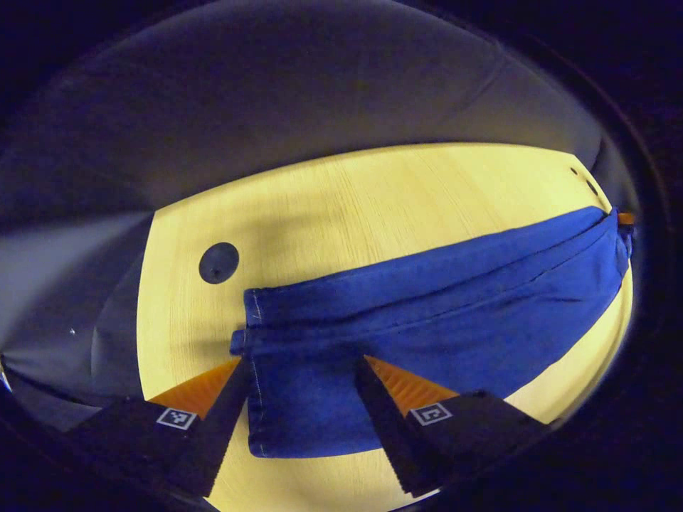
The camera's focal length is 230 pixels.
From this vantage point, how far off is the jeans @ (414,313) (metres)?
Around 0.197 metres

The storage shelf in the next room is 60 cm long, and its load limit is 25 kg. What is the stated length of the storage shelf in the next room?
60 cm

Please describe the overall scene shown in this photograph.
A blue denim garment lies lengthwise across a light wooden tabletop, with dark material surrounding the table. Two gripper fingers with orange parts extend into the view from below, and a round black disc is set on the tabletop.

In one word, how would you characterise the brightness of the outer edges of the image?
Dark

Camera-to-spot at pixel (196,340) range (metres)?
Around 0.200 metres

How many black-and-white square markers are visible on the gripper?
There are two black-and-white square markers on the gripper.

